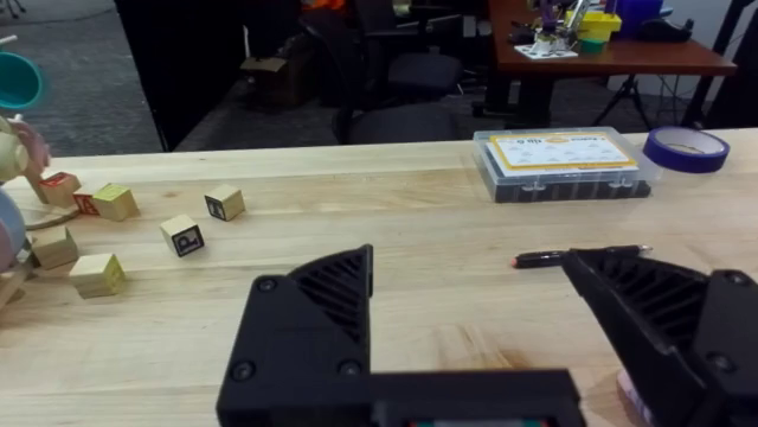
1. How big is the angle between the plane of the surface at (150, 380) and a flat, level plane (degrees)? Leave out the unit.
0
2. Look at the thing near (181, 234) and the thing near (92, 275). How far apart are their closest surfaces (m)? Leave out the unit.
0.05
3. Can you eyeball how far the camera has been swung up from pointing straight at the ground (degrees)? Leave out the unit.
53
